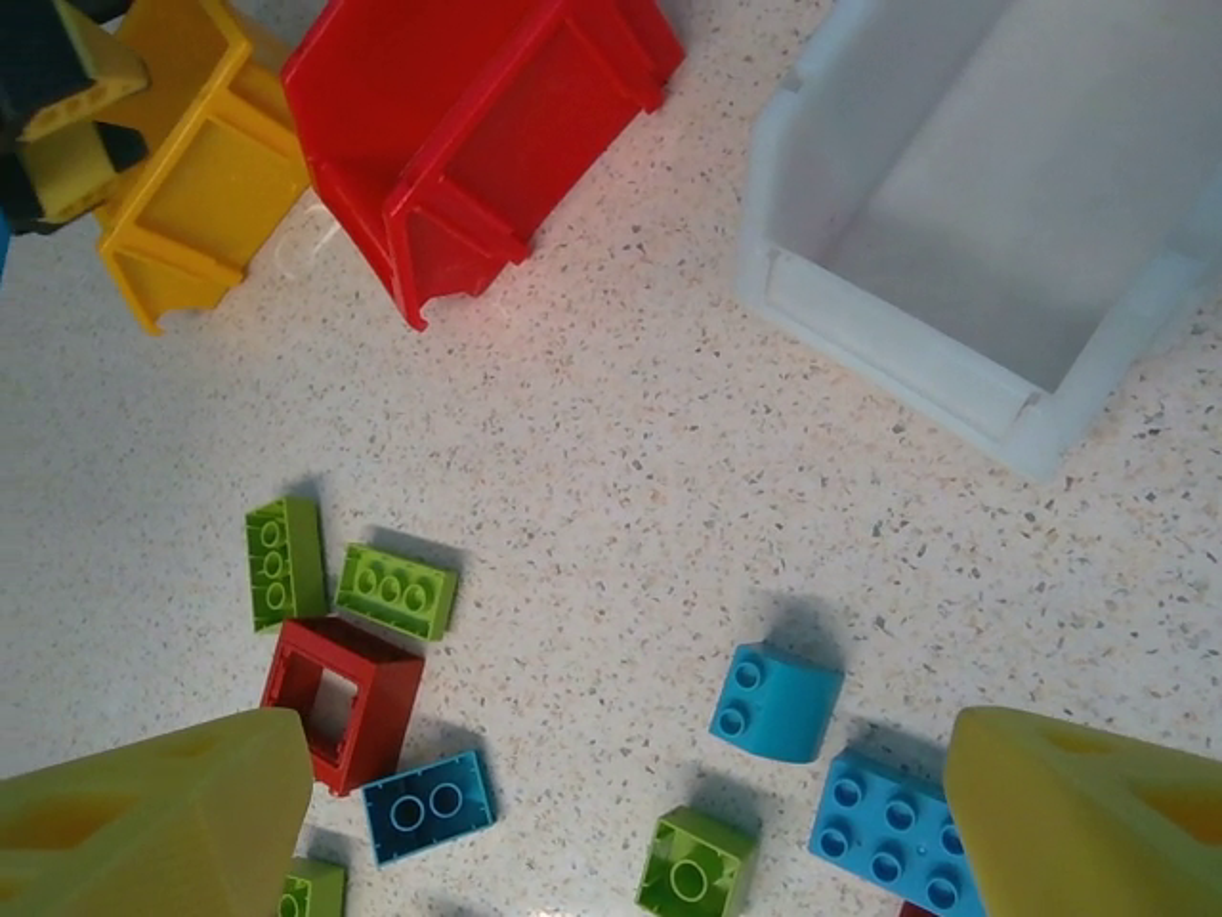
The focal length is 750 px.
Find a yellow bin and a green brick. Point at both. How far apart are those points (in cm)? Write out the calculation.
Yellow bin: pixel (188, 218), depth ≈ 41.2 cm
Green brick: pixel (401, 593), depth ≈ 34.4 cm
Gap in the image plane ≈ 24.1 cm
Depth gap = 41.2 − 34.4 = 6.8 cm
Total distance = √(gap in the image plane² + depth gap²) = √(24.1² + 6.8²) = 25.0 cm
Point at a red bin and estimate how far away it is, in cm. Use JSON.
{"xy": [451, 115], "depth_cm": 28.4}
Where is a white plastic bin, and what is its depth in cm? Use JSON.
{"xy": [982, 220], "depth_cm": 26.0}
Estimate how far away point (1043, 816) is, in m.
0.07
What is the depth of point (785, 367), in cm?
28.6
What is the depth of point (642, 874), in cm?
25.6
